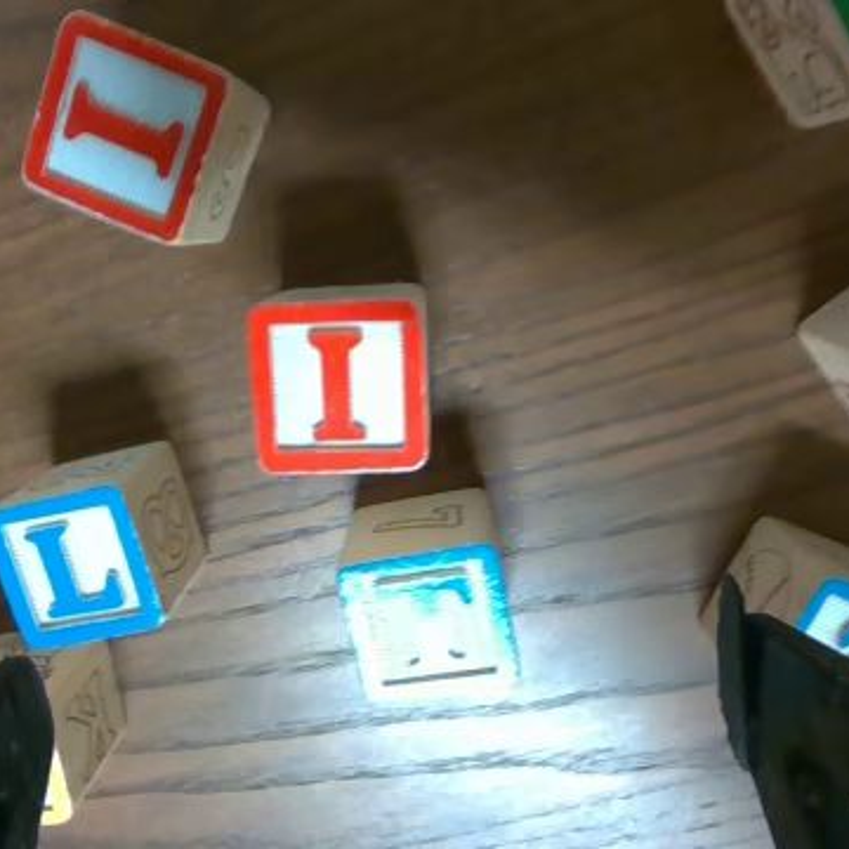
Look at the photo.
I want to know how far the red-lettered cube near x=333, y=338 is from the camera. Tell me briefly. Roughly 0.130 m from the viewpoint.
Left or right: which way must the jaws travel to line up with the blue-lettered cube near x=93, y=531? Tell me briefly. Left!
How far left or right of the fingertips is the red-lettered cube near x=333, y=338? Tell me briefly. 0.006 m left or so.
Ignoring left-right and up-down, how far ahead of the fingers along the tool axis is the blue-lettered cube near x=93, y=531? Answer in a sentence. It's 0.050 m.
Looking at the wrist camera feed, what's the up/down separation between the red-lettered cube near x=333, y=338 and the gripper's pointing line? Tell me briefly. 0.030 m up in the wrist view.
